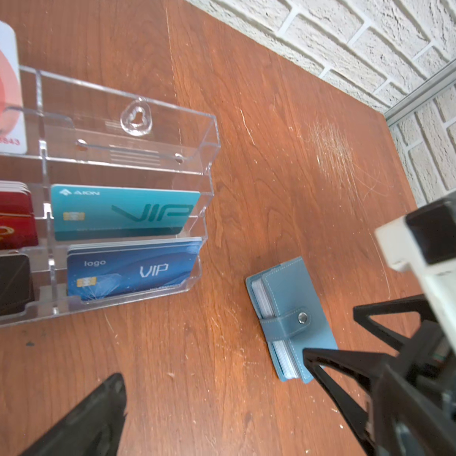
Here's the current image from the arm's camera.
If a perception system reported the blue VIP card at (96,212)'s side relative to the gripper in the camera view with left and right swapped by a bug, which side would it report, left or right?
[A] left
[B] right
B
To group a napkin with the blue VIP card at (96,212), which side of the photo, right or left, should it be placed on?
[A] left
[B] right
A
